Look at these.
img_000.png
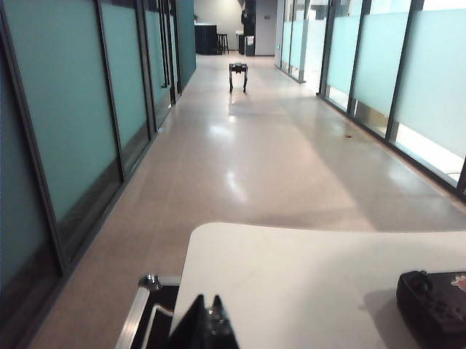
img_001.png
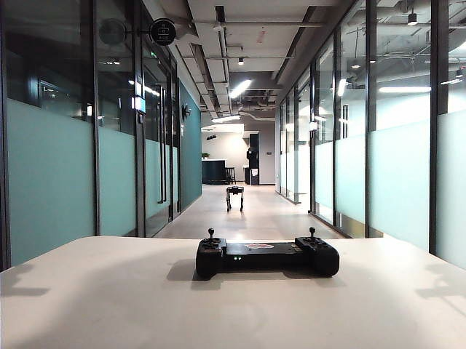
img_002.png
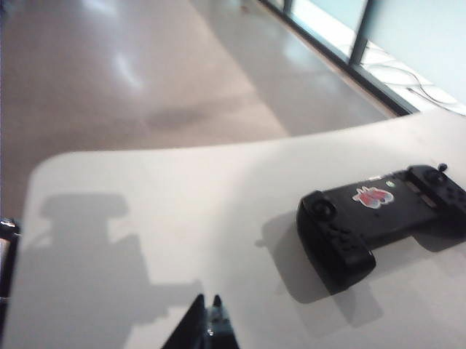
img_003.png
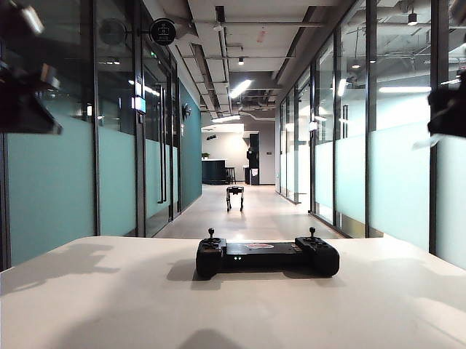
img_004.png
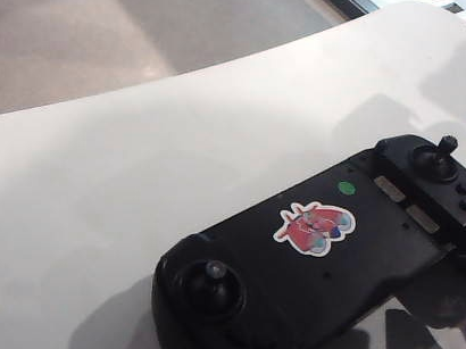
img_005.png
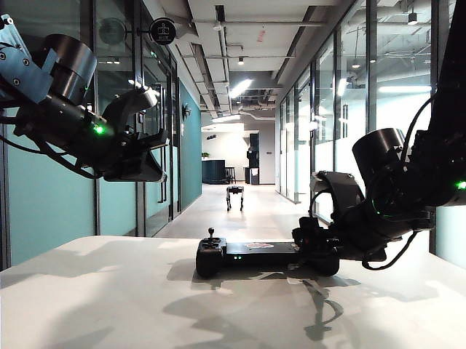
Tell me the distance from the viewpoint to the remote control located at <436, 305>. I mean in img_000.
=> 0.39 m
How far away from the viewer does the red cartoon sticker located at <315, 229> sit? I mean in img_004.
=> 0.29 m
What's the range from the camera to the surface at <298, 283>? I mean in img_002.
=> 0.34 m
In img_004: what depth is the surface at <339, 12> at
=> 1.82 m
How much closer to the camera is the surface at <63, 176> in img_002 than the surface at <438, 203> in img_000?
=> 1.70 m
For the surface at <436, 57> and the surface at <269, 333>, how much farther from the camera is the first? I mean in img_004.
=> 0.25 m
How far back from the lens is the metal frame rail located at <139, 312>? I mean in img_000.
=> 0.67 m
